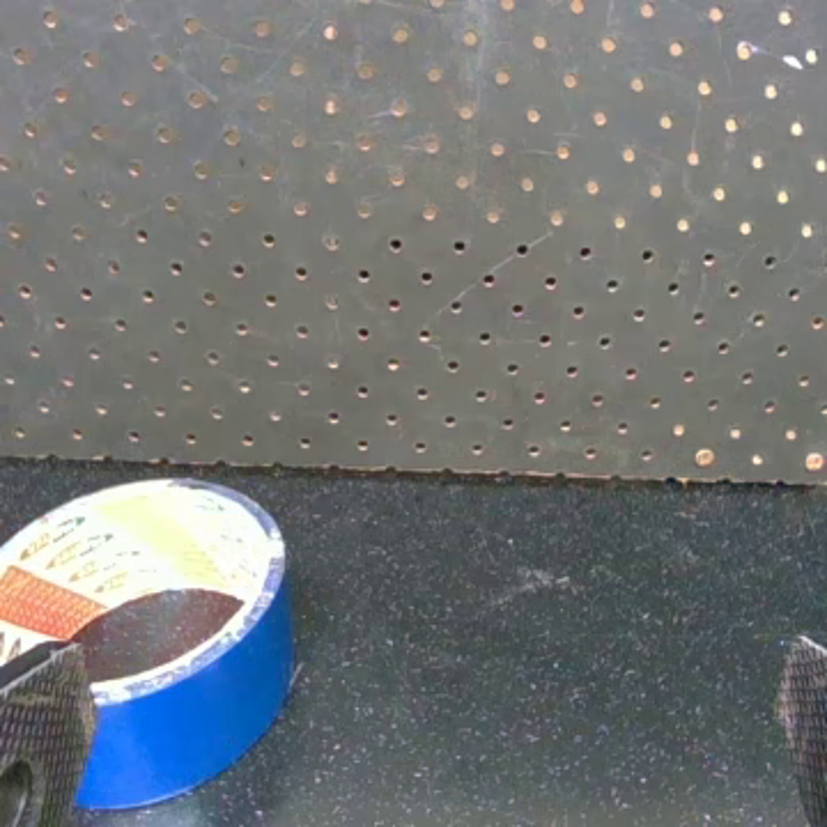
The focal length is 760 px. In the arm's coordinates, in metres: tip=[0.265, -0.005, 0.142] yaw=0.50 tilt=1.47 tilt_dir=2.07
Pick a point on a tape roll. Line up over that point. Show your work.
Tape roll: pixel (136, 575)
Going straight down, the gripper lands: below the image
Gap right in the image: about -0.106 m
Gap up in the image: about 0.124 m
Image right, in the arm's axes = (cos(yaw), sin(yaw)) = (cos(0.50), sin(0.50)) = (0.878, 0.479)
Image up, in the arm's axes = (-sin(yaw), cos(yaw)) = (-0.479, 0.878)
Move = gap right * image right + gap up * image up = -0.106 * (0.878, 0.479) + 0.124 * (-0.479, 0.878) = (-0.152, 0.058) m
New position = tip + move = (0.265, -0.005) + (-0.152, 0.058) = (0.113, 0.053) m
Length of the move = sqrt((-0.152)^2 + 0.058^2) = 0.163 m
Lined up to begin with (within 0.02 m)? 0.163 >= 0.02, so no
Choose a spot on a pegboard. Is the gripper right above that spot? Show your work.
Pegboard: pixel (550, 237)
Going straight down, the gripper lands: below the image
Gap right in the image: about 0.042 m
Gap up in the image: about 0.227 m
Image right, in the arm's axes = (cos(yaw), sin(yaw)) = (cos(0.50), sin(0.50)) = (0.878, 0.479)
Image up, in the arm's axes = (-sin(yaw), cos(yaw)) = (-0.479, 0.878)
Move = gap right * image right + gap up * image up = 0.042 * (0.878, 0.479) + 0.227 * (-0.479, 0.878) = (-0.072, 0.219) m
New position = tip + move = (0.265, -0.005) + (-0.072, 0.219) = (0.193, 0.214) m
Length of the move = sqrt((-0.072)^2 + 0.219^2) = 0.231 m
Lined up (within 0.02 m)? 0.231 >= 0.02, so no
